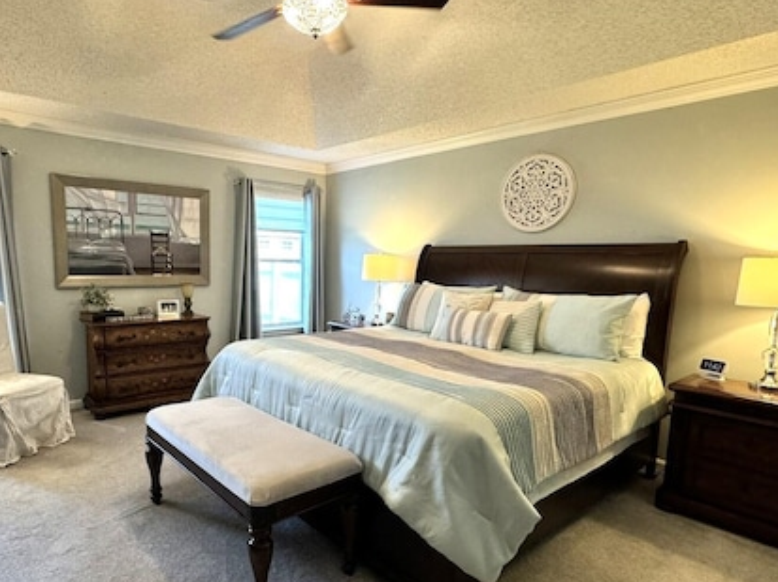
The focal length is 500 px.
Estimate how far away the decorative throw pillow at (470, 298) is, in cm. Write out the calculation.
Edges: (442, 298), (493, 300)
Actual size: about 38.0 cm
Size in pixels = sqrt((493 - 442)^2 + (300 - 298)^2) = 51 px
Depth = focal length * actual size / size in pixels = 500 * 38.0 / 51 = 372.5 cm
